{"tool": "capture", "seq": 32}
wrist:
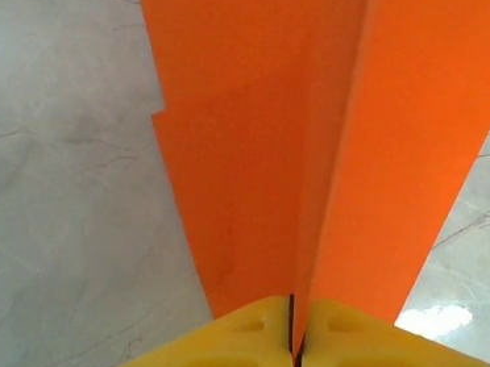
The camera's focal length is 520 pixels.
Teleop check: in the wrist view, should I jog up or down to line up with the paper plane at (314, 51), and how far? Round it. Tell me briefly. It's 0.04 m up.
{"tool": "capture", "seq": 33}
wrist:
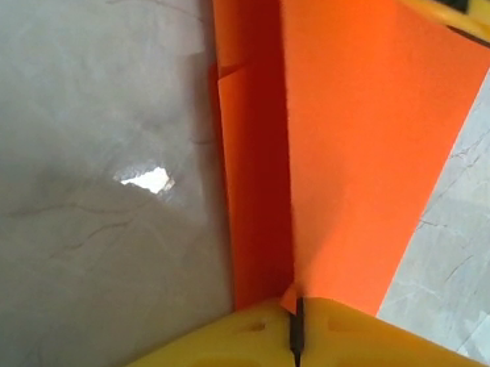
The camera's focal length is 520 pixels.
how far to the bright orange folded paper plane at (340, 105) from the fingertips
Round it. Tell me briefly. The bright orange folded paper plane at (340, 105) is 0.04 m away.
